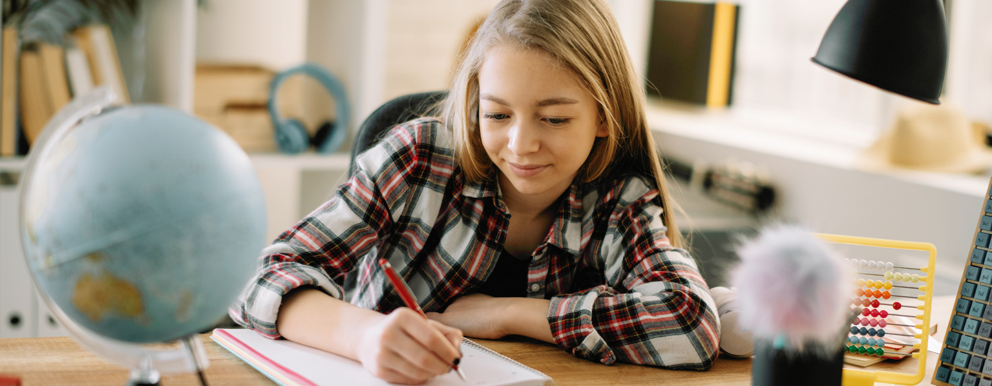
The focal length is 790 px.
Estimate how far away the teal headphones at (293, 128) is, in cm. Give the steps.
Edge pixels: (304, 63), (304, 152)
Real size ≈ 25.0 cm
Size in the image = 152 - 63 = 89 px
Distance from the camera = focal length · real size / size in the image = 790 · 25.0 / 89 = 221.9 cm
